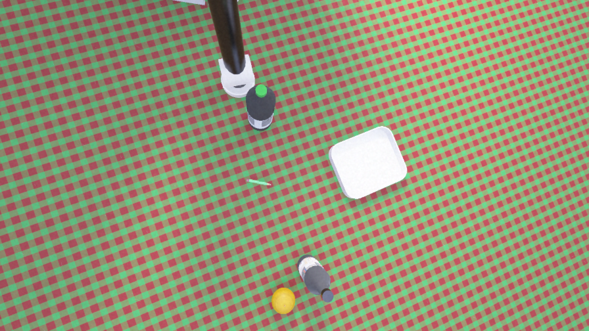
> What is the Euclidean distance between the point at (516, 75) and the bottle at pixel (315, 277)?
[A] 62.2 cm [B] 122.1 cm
B
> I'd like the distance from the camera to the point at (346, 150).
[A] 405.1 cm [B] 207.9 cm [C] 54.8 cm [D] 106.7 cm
D
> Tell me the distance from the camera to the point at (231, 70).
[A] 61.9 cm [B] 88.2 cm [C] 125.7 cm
B
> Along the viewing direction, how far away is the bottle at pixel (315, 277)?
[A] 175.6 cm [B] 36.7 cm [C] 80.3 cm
C
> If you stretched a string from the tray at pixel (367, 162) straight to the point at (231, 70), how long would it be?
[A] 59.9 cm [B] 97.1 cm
A
